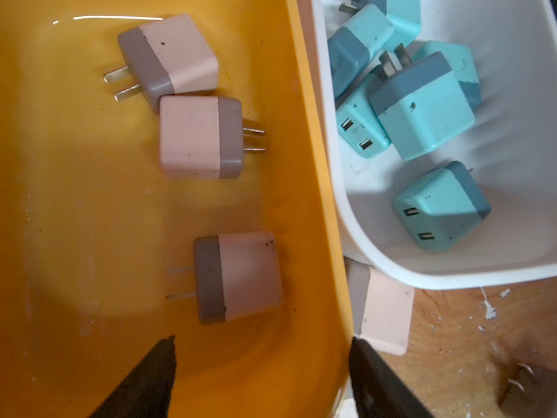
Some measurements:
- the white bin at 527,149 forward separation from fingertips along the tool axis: 0.103 metres.
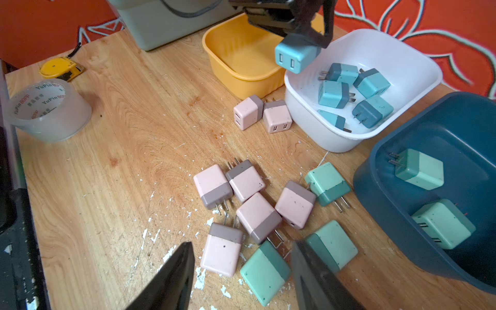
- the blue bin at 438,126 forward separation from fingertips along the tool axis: 0.227 metres.
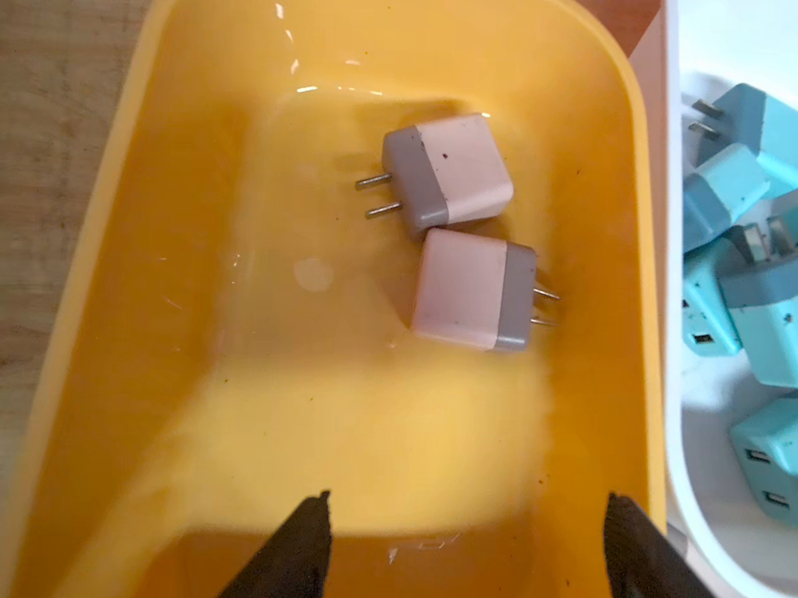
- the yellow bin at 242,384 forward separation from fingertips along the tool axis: 0.068 metres.
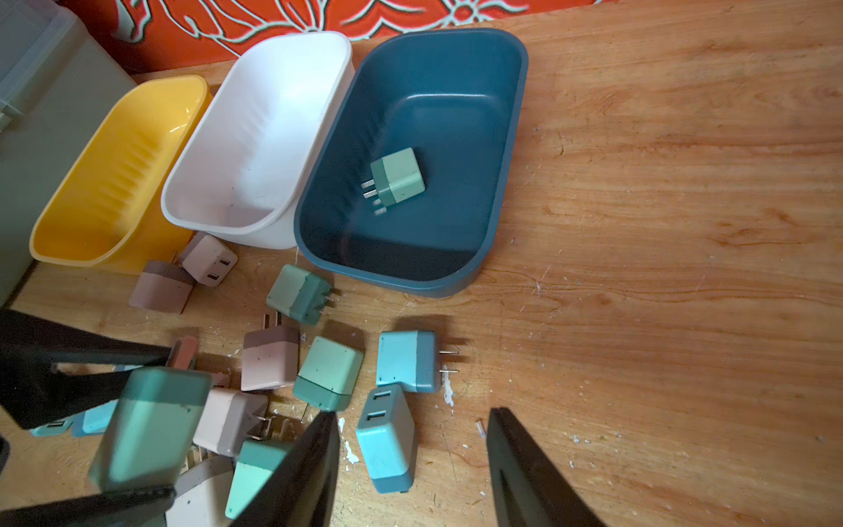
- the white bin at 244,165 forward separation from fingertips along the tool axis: 0.326 metres.
